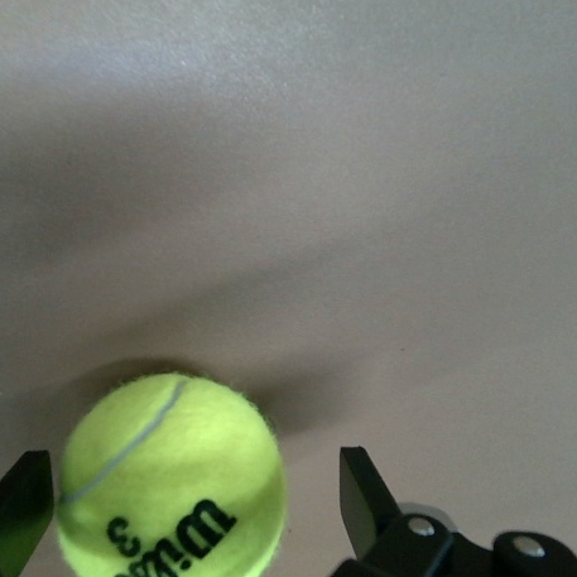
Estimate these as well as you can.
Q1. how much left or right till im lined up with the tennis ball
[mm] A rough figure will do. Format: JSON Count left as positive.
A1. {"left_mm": 3}

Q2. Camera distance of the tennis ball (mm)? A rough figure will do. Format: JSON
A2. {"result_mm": 118}

